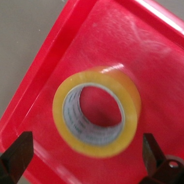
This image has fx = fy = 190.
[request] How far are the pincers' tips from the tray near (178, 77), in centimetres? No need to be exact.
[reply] 14 centimetres.
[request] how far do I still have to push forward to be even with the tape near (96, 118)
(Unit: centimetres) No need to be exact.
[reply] 12 centimetres.
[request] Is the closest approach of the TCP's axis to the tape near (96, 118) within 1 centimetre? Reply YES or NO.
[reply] NO.
